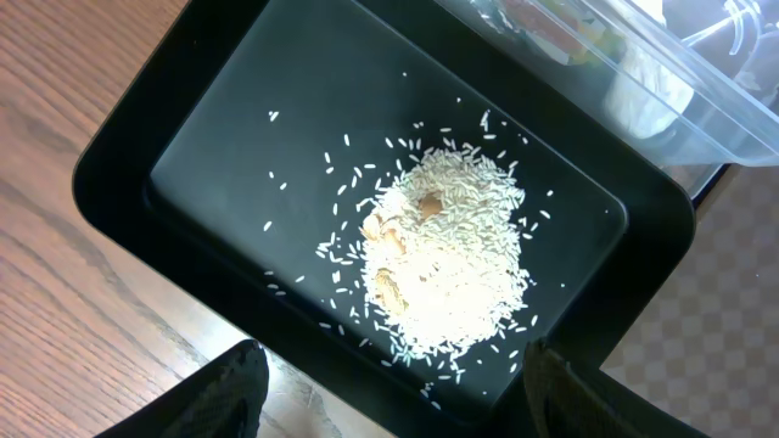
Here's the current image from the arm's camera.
How far does the black tray at (196, 135) sit to either side of the jaws? Give it in centimetres. Digits only. Use signs: + is right.
-11

